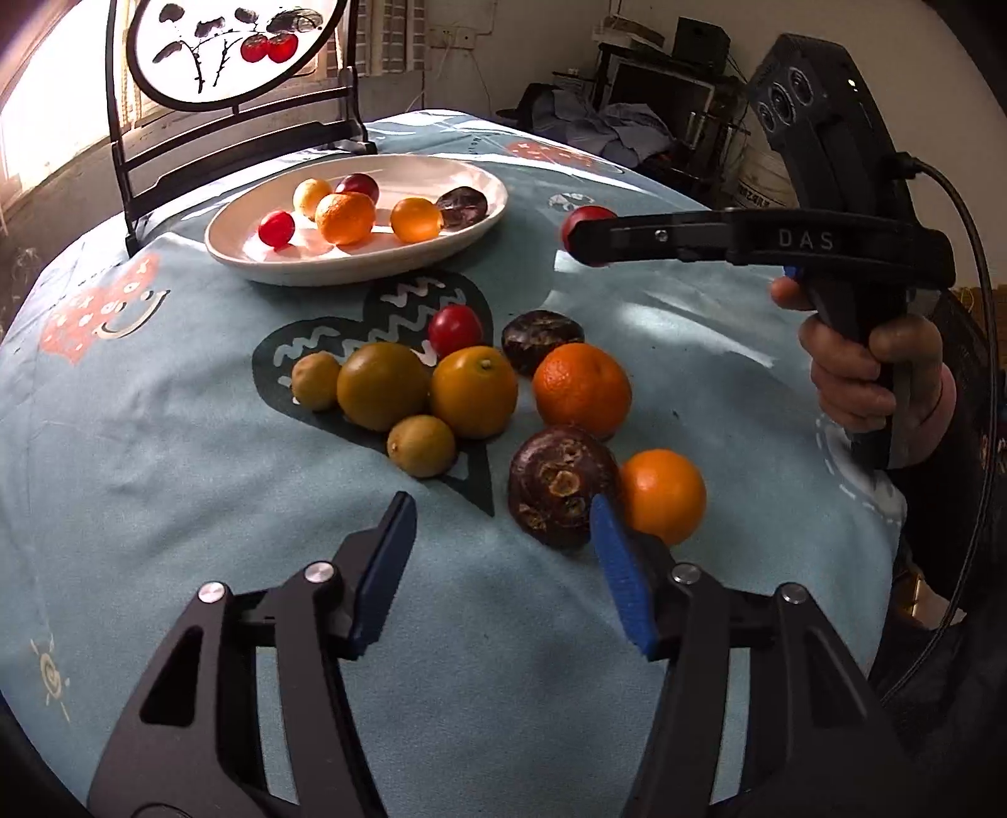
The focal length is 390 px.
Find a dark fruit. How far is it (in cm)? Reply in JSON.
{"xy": [557, 472], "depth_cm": 13.1}
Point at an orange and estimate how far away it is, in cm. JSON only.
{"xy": [582, 387], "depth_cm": 15.5}
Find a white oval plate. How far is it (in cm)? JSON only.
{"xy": [309, 262], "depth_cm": 18.5}
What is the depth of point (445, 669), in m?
0.107
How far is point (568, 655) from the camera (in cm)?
11.4
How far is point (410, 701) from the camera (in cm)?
9.7
